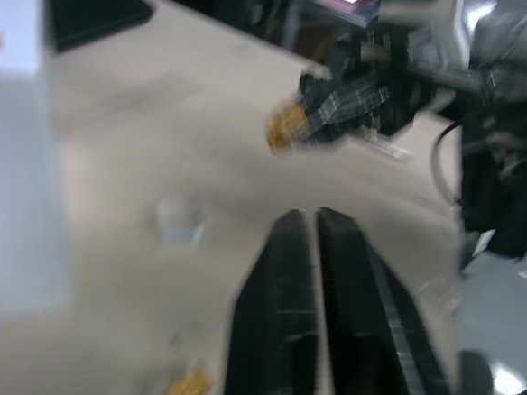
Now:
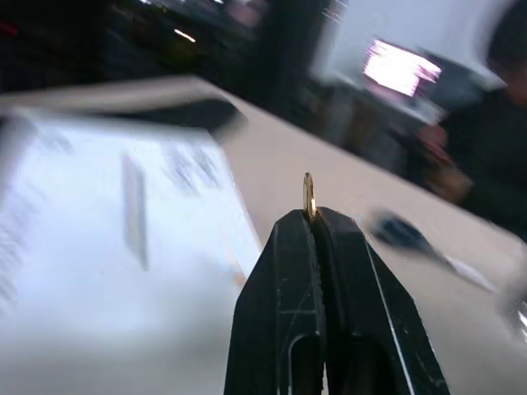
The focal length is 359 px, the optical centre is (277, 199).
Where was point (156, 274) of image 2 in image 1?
out of view
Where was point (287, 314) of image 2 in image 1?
on the gripper
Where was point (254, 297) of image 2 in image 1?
on the gripper
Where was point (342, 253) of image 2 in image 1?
on the gripper
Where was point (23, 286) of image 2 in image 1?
out of view
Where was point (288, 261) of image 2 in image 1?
on the gripper
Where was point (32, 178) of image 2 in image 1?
out of view
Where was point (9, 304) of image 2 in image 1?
out of view
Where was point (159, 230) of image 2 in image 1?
out of view
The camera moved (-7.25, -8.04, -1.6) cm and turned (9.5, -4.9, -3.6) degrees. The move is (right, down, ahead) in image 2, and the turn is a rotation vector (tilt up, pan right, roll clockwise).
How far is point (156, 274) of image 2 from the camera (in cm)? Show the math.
Same point in image 1: out of view, so can't triangulate
Estimated depth ~ 15.5 cm
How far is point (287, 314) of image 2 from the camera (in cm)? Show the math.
Same point in image 1: it moves with the camera, so can't triangulate
Estimated depth ~ 5.9 cm
